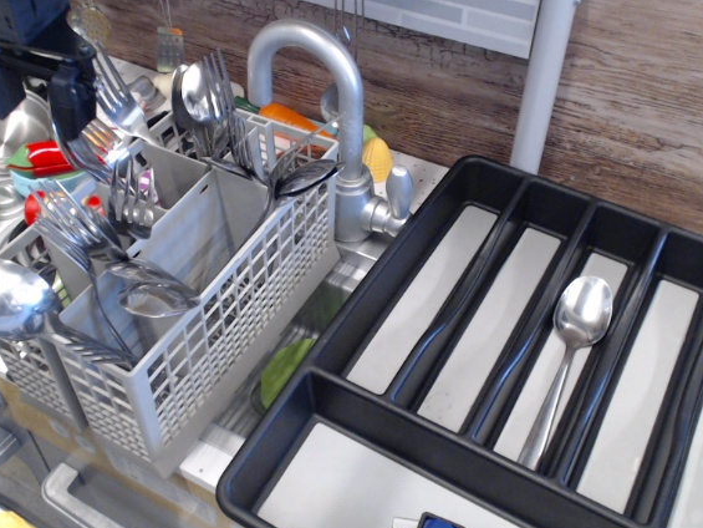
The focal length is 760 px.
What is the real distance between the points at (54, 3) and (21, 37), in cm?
3.1
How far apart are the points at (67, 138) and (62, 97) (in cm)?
3.6
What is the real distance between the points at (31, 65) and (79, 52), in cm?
4.0
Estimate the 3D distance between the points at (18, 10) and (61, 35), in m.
0.03
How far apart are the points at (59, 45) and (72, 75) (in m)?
0.02
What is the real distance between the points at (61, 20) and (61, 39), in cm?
1.9
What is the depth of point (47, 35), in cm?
43.3
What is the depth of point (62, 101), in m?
0.44
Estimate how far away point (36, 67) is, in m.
0.44
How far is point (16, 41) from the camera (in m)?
0.42
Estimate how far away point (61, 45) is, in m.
0.43
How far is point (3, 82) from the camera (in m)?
0.47
